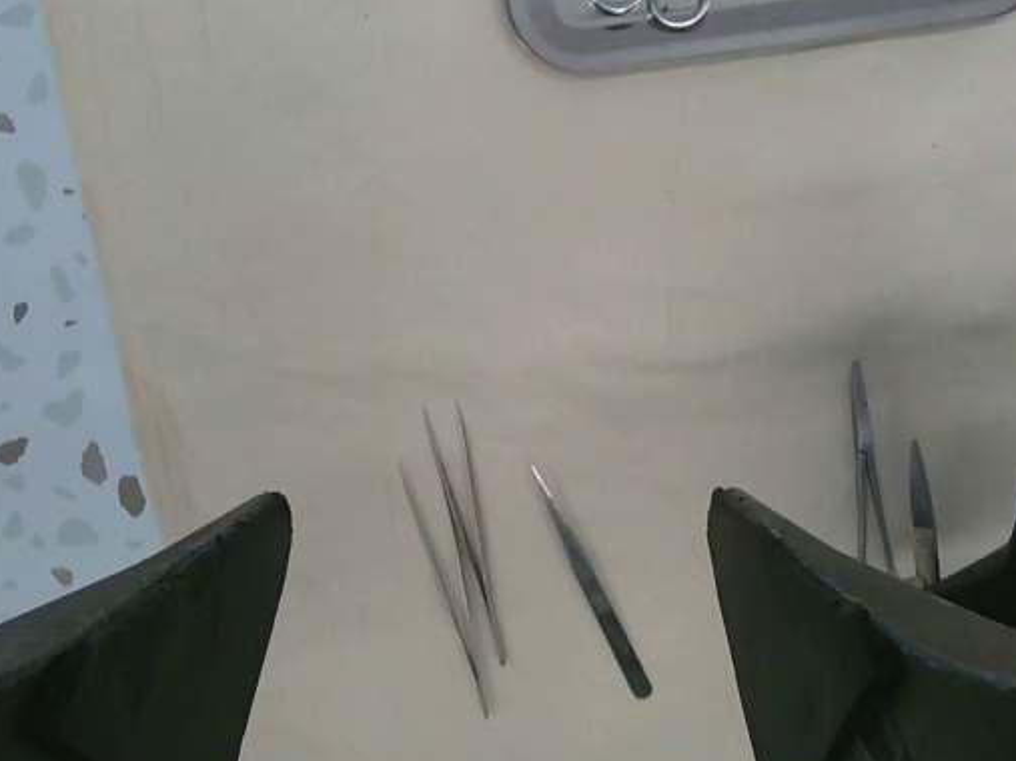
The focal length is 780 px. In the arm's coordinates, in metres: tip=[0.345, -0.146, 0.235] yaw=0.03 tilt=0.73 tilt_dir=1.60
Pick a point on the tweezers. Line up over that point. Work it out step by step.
Tweezers: pixel (461, 549)
Spot straight below the gripper: (521, 373)
Offset right in the image ~ -0.028 m
Offset up in the image ~ -0.085 m
Image right, in the arm's axes = (cos(yaw), sin(yaw)) = (cos(0.03), sin(0.03)) = (1.000, 0.030)
Image up, in the arm's axes = (-sin(yaw), cos(yaw)) = (-0.030, 1.000)
Move = offset right * image right + offset up * image up = -0.028 * (1.000, 0.030) + (-0.085) * (-0.030, 1.000) = (-0.025, -0.086) m
Target = tip + move = (0.345, -0.146) + (-0.025, -0.086) = (0.320, -0.232) m
Length of the move = sqrt((-0.025)**2 + (-0.086)**2) = 0.090 m
Lined up before moving (within 0.02 m)? 0.090 >= 0.02, so no
